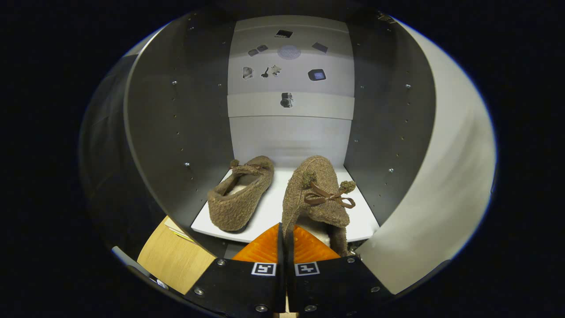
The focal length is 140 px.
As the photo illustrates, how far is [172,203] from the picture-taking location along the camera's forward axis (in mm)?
167

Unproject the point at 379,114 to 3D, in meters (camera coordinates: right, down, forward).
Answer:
(0.172, -0.107, 0.210)

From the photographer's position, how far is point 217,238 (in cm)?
29.0

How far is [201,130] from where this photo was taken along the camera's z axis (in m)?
0.245

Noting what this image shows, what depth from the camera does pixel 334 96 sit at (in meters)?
0.320

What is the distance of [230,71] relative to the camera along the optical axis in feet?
0.958

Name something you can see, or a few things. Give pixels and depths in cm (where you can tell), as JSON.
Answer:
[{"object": "white shelf", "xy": [273, 207], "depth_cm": 26.3}, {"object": "open door", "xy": [441, 176]}, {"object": "cabinet", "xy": [176, 132], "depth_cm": 17.5}]

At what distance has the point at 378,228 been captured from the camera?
196 mm

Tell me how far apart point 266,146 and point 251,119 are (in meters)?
0.100

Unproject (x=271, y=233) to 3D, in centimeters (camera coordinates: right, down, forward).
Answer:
(-1.4, 7.2, 11.8)

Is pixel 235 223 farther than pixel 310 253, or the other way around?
pixel 235 223

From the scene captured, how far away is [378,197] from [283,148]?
28.3 centimetres

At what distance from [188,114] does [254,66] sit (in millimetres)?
229

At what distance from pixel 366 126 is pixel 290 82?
221mm

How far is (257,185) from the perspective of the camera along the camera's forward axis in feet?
0.752

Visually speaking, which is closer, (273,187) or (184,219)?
(184,219)

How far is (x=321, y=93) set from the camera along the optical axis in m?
0.320

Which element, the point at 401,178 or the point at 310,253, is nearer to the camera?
the point at 310,253
